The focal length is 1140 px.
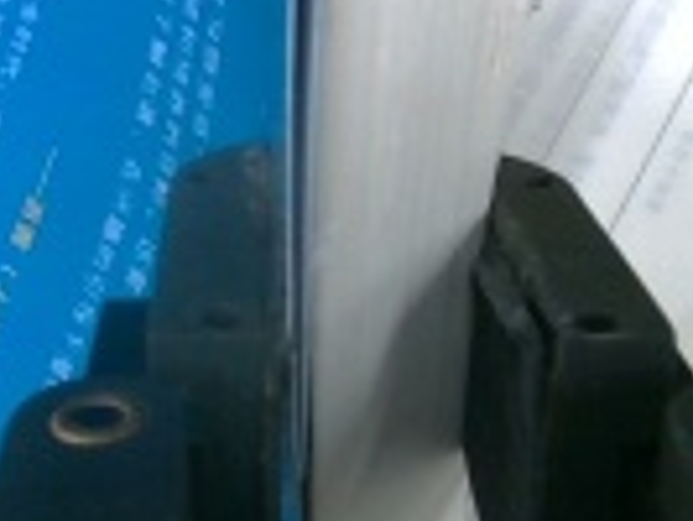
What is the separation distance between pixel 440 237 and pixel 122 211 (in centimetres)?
12.0

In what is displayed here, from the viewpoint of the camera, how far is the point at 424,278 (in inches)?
3.64

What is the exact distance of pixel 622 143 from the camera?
17.5 centimetres

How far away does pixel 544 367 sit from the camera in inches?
3.19

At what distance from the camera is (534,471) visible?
0.267 feet

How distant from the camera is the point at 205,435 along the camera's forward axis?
0.077 meters

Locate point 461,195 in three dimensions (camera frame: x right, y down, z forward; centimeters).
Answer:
(0.9, -0.5, 9.1)

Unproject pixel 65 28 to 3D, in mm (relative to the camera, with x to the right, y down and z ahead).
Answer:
(-53, -44, 206)

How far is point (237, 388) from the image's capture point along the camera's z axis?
78 mm

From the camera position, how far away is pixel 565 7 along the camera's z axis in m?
0.187

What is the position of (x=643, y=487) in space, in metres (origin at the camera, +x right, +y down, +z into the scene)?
(0.020, 0.015, 0.079)

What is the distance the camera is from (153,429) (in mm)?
70

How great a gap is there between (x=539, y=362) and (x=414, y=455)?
0.067 ft

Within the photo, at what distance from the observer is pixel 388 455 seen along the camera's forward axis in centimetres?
9.7
